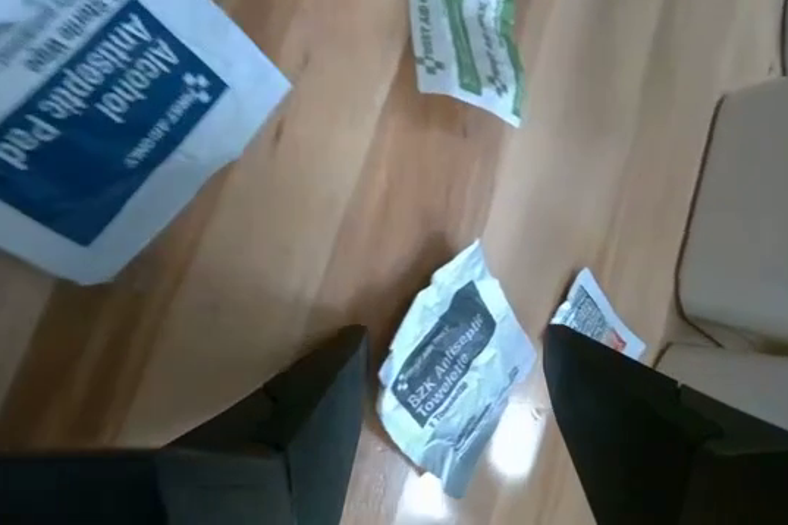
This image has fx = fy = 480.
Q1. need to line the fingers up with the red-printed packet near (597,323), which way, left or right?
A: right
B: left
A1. A

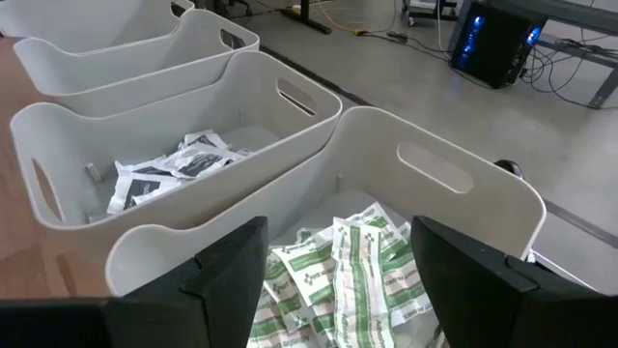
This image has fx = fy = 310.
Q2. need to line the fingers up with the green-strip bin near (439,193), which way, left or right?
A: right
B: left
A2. A

